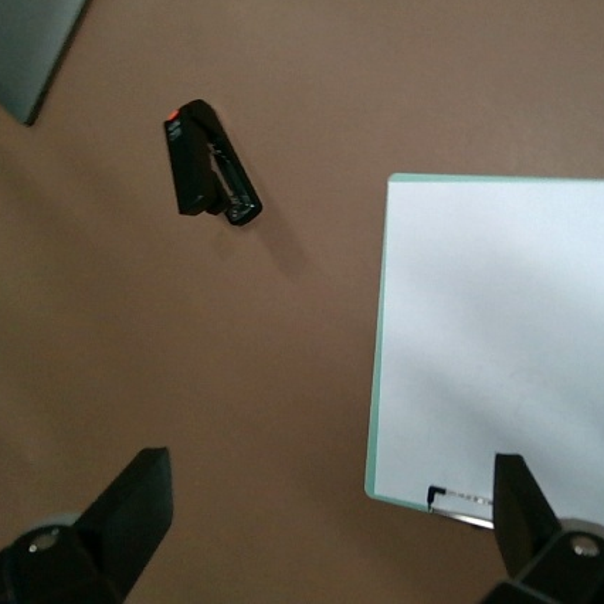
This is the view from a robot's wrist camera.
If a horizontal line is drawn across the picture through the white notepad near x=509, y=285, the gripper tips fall below it.
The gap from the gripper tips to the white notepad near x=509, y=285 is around 33.9 centimeters.
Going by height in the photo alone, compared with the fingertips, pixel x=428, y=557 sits lower.
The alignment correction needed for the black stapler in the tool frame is 15.8 centimeters left and 14.3 centimeters up.
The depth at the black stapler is 52.9 centimeters.
